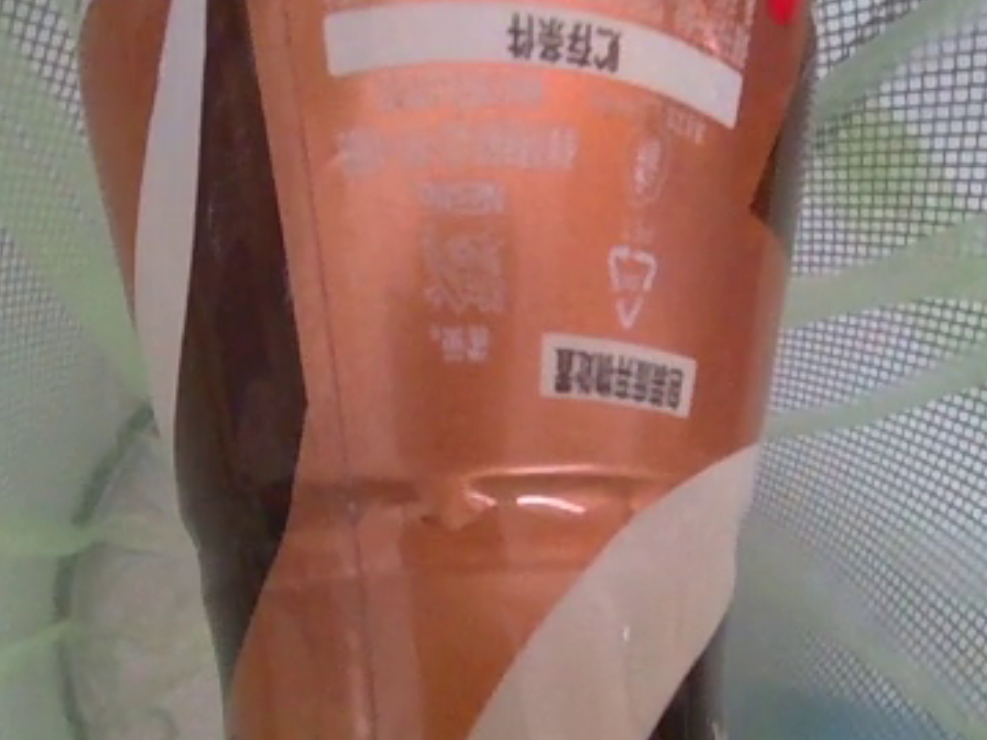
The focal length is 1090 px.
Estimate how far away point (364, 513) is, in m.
0.06
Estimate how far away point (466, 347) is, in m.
0.06
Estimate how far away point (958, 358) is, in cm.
22.9
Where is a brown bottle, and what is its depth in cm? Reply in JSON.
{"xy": [449, 34], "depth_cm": 6.2}
